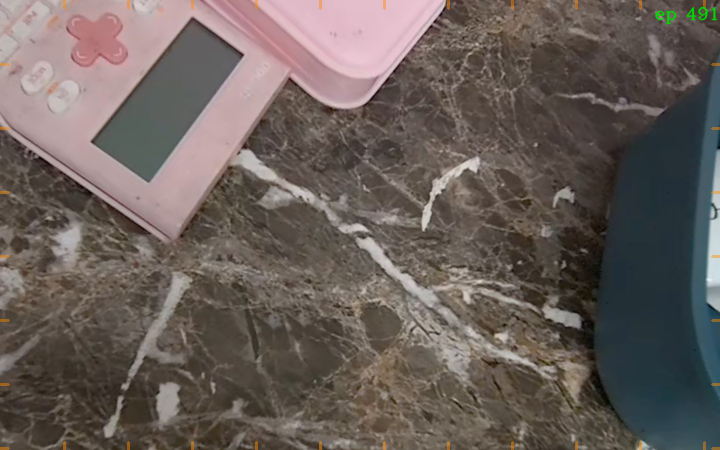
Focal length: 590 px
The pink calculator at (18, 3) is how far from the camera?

19.9 cm

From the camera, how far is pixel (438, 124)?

25.7 cm

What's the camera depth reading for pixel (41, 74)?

19.4 cm

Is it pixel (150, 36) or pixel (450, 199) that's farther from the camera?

pixel (450, 199)

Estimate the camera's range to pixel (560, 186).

26.7 cm

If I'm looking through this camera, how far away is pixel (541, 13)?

29.6 cm

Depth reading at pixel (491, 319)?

23.6 cm

